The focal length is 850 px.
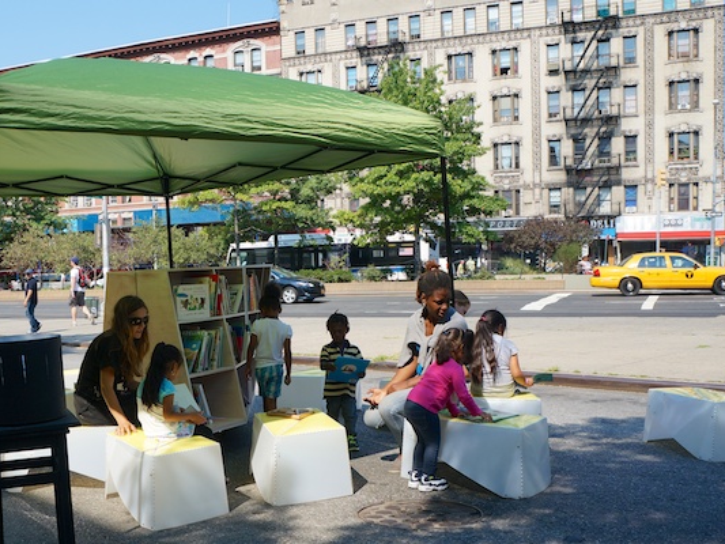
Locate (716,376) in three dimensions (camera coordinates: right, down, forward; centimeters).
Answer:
(476, 140, 1146)

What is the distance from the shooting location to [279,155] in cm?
913

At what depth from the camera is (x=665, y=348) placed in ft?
48.5

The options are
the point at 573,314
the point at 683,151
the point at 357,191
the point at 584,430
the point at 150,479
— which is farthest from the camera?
the point at 683,151

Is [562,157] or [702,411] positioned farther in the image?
[562,157]

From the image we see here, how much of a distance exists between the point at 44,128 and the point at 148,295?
7.17ft

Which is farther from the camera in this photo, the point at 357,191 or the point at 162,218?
the point at 162,218

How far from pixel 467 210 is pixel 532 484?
39.0 metres

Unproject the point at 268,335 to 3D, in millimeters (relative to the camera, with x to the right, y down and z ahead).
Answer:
(-857, 578, 7748)

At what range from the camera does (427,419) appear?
20.7ft

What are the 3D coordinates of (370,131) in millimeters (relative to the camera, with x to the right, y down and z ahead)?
(69, -1195, 7208)

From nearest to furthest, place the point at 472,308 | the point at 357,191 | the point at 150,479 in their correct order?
the point at 150,479, the point at 472,308, the point at 357,191

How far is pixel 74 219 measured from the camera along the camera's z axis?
74132mm

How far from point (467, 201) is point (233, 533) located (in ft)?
127

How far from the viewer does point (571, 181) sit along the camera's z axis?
61862 mm

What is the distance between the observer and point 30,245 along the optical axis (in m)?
53.2

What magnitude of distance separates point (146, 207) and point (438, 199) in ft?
128

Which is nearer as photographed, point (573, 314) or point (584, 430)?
point (584, 430)

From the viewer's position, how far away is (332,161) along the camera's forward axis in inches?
361

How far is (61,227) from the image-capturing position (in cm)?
6259

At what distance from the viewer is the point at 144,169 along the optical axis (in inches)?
415

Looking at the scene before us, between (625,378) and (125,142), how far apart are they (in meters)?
7.10

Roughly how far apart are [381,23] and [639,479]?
2447 inches
